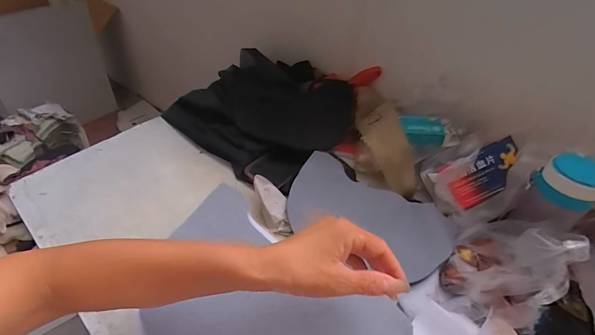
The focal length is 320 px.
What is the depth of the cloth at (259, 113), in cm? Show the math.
Edges: (174, 102), (287, 194)
Real size ≈ 33.7 cm
Size in the image = sqrt((287 - 174)^2 + (194 - 102)^2) = 146 px
Depth = focal length * real size / size in the image = 320 * 33.7 / 146 = 73.9 cm
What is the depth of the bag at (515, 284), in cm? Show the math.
Edges: (449, 257), (568, 290)
Real size ≈ 15.7 cm
Size in the image = sqrt((568 - 449)^2 + (290 - 257)^2) = 123 px
Depth = focal length * real size / size in the image = 320 * 15.7 / 123 = 40.8 cm
